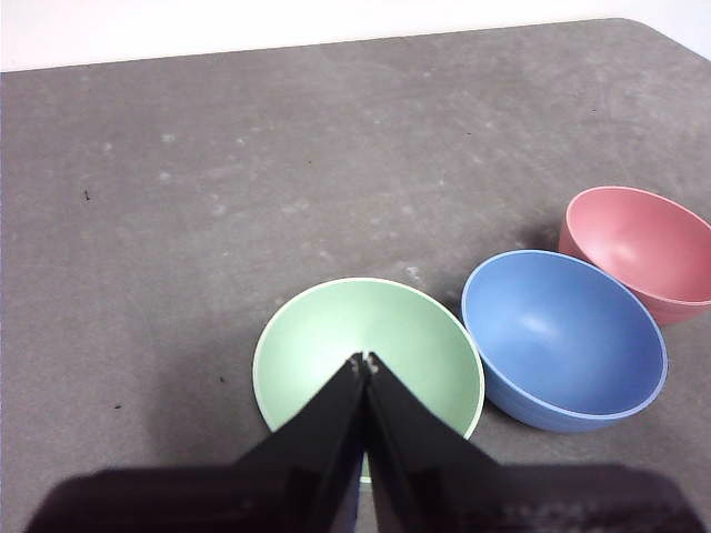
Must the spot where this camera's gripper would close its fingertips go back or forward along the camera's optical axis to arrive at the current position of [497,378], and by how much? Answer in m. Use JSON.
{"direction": "forward", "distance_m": 0.209}

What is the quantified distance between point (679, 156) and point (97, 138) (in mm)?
741

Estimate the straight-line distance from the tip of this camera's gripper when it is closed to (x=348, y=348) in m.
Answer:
0.27

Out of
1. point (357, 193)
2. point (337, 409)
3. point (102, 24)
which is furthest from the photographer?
point (102, 24)

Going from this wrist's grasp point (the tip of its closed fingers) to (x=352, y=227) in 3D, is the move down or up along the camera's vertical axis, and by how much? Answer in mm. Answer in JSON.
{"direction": "up", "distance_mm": 69}

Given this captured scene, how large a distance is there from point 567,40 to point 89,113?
0.80m

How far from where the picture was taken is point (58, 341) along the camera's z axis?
0.40 m

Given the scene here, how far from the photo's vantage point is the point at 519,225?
55.3cm

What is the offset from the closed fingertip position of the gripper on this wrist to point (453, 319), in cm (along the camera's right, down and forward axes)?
(6.4, 1.0, 22.7)

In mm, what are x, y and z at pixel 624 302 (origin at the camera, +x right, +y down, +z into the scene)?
(202, 27, 393)

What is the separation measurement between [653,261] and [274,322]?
0.38m

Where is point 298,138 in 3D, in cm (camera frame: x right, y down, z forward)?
(-8.2, -16.0, 62.4)

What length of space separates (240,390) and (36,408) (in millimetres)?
141

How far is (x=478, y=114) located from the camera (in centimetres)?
70.7

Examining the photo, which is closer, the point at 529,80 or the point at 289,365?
the point at 289,365

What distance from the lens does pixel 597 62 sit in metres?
0.87

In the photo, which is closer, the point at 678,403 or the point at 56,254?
the point at 678,403

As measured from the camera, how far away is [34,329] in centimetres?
40.1

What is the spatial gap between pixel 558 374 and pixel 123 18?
2.240 feet

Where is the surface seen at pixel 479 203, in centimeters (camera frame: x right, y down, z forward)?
(13.1, -7.3, 57.3)

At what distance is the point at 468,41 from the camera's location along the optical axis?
34.63 inches

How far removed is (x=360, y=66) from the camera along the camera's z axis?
77.3 cm

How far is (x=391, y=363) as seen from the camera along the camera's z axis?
1.294ft

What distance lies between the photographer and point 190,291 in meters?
0.44

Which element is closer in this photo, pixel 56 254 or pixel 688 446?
pixel 688 446

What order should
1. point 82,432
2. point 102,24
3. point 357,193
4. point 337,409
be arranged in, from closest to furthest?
point 337,409
point 82,432
point 357,193
point 102,24

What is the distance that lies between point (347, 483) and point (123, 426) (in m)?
0.31
